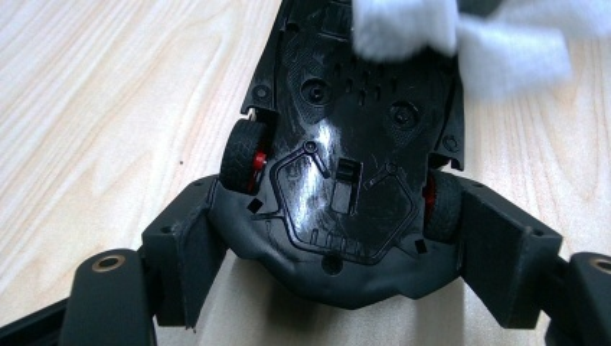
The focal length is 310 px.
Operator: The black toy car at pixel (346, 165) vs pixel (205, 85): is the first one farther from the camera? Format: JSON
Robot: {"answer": false}
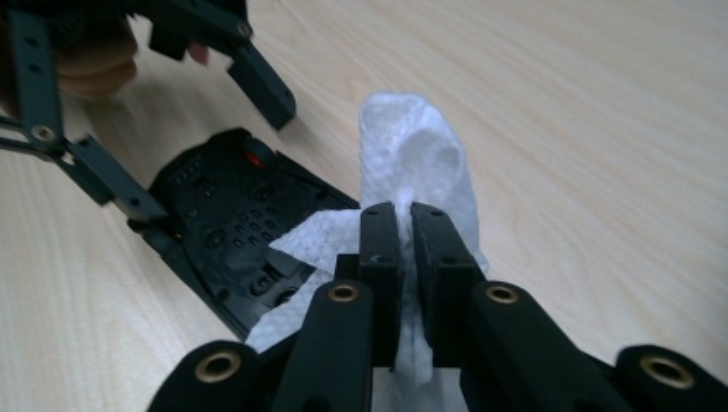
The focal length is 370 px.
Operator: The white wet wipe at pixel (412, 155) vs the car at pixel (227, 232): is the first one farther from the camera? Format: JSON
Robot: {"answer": false}
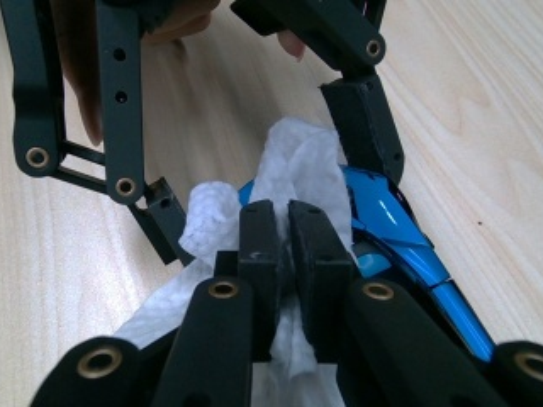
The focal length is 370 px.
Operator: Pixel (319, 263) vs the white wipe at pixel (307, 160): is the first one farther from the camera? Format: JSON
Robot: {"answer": false}
